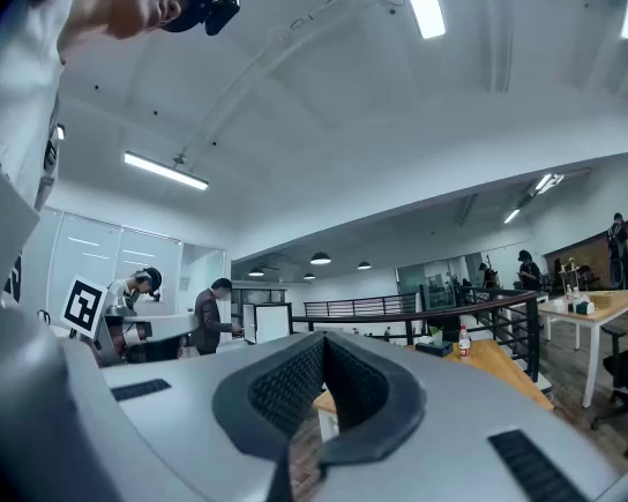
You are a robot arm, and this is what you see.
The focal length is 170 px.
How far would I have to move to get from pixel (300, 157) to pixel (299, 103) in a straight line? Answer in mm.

Looks like 1005 mm.

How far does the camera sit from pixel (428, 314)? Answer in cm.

About 147.3 cm from the camera.

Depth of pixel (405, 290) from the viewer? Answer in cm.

The depth is 674.8 cm.

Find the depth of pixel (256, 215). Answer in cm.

Approximately 356.3 cm.

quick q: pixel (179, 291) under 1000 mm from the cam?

no

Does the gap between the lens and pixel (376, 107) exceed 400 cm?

no

